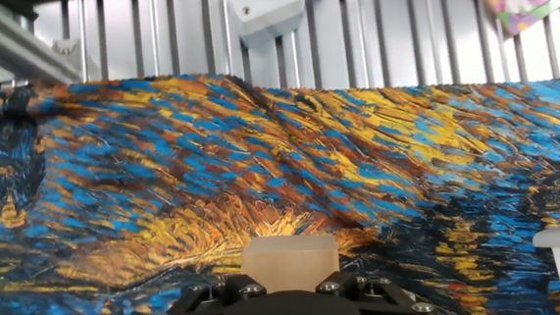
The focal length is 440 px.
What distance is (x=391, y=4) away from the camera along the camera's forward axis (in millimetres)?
530

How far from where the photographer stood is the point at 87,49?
52.4 centimetres

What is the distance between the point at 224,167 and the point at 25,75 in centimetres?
21.1

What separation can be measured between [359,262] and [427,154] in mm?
146

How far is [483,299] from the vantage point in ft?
1.579

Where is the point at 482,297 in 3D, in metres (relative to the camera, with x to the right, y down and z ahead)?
(0.223, 0.155, 0.482)

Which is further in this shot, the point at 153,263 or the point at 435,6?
the point at 435,6

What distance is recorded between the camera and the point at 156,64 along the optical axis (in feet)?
1.710

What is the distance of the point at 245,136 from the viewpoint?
1.636 ft

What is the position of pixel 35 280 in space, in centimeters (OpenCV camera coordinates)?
(-26.3, 13.2, 48.5)

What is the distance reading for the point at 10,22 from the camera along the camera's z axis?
0.382m

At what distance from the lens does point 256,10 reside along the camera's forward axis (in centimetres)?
45.3

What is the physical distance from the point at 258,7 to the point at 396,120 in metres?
0.199

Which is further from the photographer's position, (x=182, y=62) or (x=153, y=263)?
(x=182, y=62)

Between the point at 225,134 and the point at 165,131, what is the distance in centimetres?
6.7

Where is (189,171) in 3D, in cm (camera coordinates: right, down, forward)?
(-10.1, 1.5, 49.9)

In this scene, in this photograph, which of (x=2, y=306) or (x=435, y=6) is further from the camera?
(x=435, y=6)

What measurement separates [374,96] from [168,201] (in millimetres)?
263

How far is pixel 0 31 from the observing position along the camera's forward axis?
37.0cm

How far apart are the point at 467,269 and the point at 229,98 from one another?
32.6 centimetres

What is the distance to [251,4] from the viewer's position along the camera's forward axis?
452mm
